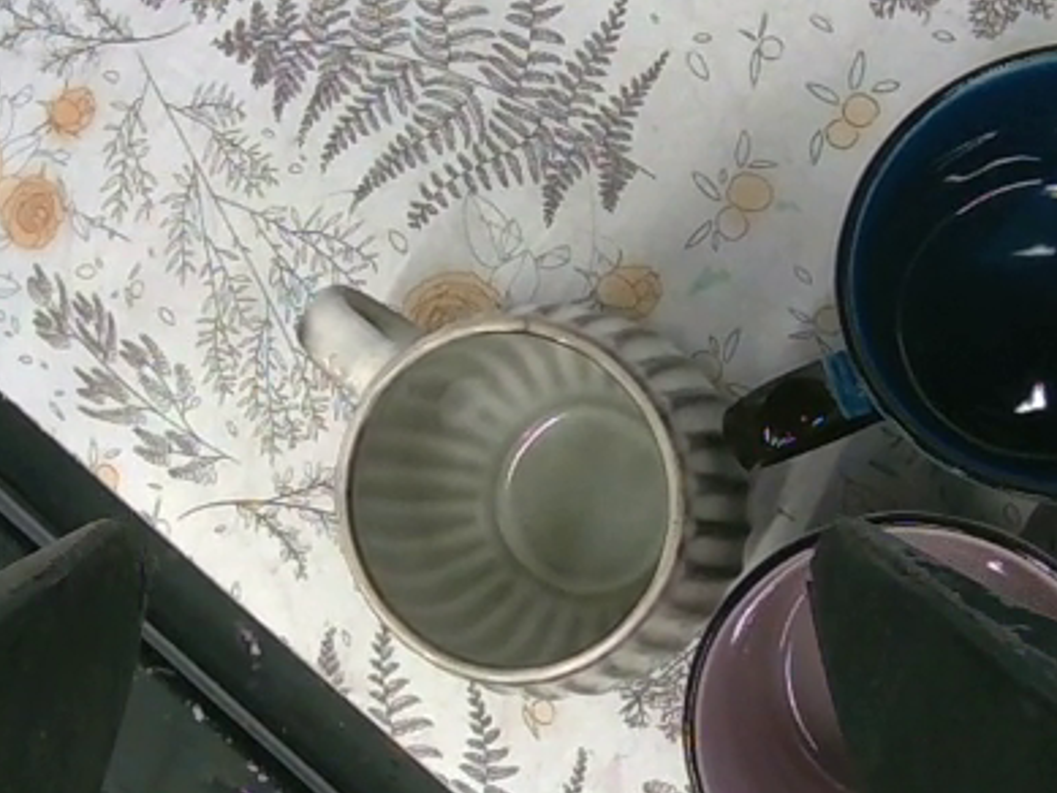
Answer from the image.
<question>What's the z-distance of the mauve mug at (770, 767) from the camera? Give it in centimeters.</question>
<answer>around 26.3cm</answer>
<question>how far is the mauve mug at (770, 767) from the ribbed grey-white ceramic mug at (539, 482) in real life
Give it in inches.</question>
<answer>around 4.5in</answer>
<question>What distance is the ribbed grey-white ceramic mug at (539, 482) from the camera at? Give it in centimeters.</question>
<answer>around 34.8cm</answer>
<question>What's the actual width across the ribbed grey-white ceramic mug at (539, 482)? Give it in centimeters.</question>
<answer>around 9.9cm</answer>
